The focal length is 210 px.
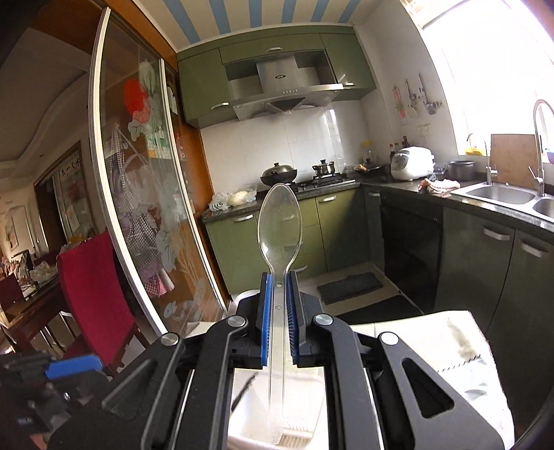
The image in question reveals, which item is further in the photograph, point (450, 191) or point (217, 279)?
point (217, 279)

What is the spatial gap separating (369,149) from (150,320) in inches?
92.43

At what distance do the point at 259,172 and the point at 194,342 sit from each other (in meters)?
2.078

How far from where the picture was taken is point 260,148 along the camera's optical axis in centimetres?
200.5

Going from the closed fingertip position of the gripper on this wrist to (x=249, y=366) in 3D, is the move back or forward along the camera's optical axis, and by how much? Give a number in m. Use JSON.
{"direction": "back", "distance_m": 0.065}

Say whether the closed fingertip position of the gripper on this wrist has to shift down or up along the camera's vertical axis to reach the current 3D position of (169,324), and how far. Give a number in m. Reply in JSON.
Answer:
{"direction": "down", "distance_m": 0.410}

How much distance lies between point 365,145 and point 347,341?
92.37 inches

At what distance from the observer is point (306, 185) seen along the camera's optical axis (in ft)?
6.048

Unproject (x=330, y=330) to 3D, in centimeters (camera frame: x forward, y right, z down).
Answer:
(7.2, 2.1, 3.8)

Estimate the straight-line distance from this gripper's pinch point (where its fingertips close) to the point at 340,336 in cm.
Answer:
6.5

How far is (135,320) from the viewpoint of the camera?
1019mm

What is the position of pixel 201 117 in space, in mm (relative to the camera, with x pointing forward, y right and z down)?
(1581, -634, -955)

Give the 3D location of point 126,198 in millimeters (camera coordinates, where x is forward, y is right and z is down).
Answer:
(738, -629, -126)

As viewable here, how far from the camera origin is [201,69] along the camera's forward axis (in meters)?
1.411

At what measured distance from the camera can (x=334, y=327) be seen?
2.91 inches

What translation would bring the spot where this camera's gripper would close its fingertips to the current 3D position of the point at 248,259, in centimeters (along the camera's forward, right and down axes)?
(158.6, -21.5, 21.6)

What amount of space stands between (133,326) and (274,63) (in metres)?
2.304

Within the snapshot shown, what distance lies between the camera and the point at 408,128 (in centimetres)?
139.2

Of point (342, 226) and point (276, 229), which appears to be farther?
point (342, 226)

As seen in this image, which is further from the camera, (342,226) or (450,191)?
(342,226)

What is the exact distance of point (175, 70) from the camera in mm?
1343

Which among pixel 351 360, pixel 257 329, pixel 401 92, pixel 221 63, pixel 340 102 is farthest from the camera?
pixel 340 102

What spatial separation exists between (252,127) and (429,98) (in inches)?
64.55

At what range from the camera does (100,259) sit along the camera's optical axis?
2.577 feet

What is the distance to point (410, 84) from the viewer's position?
3.747ft

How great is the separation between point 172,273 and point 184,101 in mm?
1436

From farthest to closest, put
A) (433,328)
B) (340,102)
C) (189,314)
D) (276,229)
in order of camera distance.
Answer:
1. (340,102)
2. (189,314)
3. (433,328)
4. (276,229)
